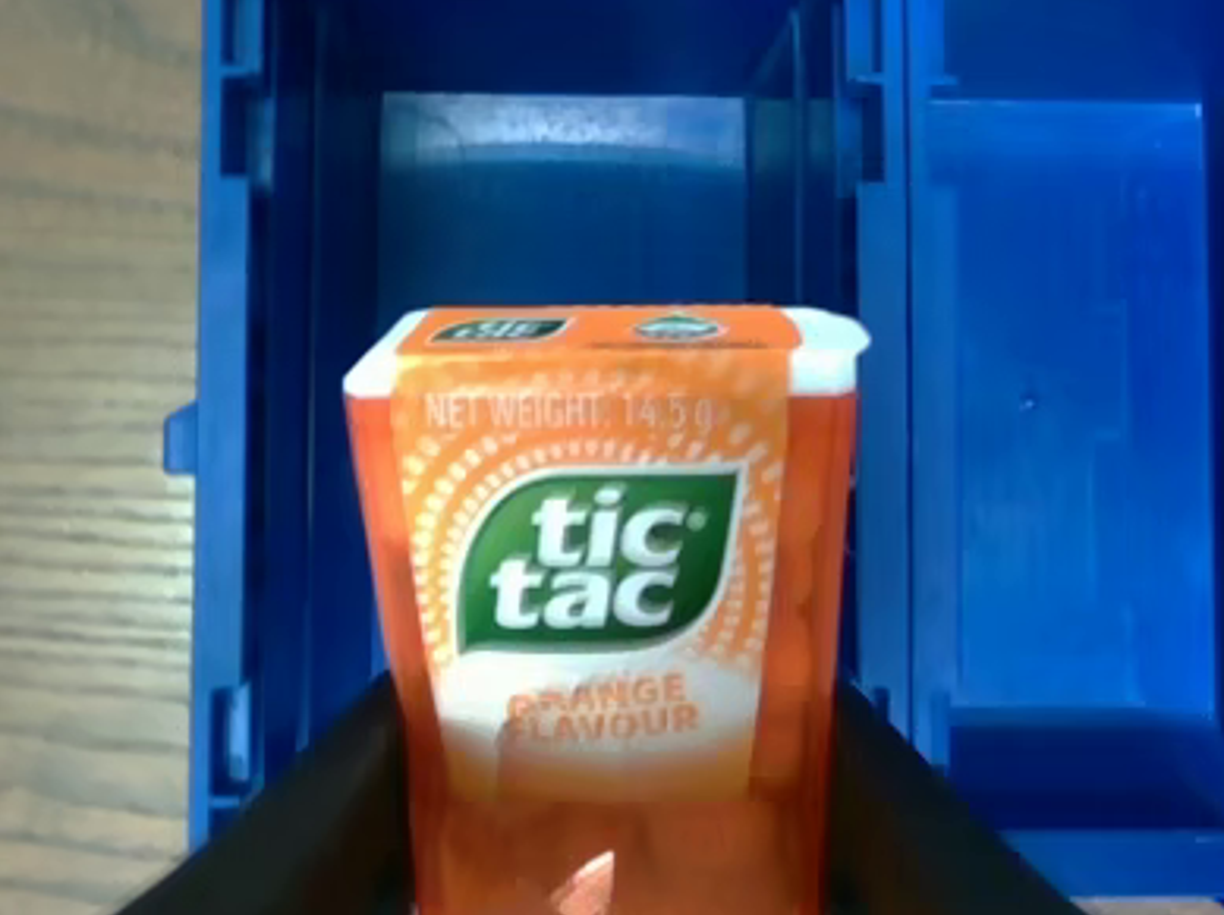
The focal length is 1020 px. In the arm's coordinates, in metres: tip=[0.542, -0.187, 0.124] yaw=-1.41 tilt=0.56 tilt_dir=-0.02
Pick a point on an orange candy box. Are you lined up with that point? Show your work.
Orange candy box: at (618, 595)
Going straight down, the gripper lands at: (597, 741)
Error right in the image: about 0.001 m
Error up in the image: about 0.016 m
Image right, in the arm's axes = (cos(yaw), sin(yaw)) = (cos(-1.41), sin(-1.41)) = (0.160, -0.987)
Image up, in the arm's axes = (-sin(yaw), cos(yaw)) = (0.987, 0.160)
Move = error right * image right + error up * image up = 0.001 * (0.160, -0.987) + 0.016 * (0.987, 0.160) = (0.016, 0.002) m
Target = tip + move = (0.542, -0.187) + (0.016, 0.002) = (0.558, -0.185) m
Distance to move = sqrt(0.016^2 + 0.002^2) = 0.016 m
Lined up (within 0.02 m)? 0.016 < 0.02, so yes
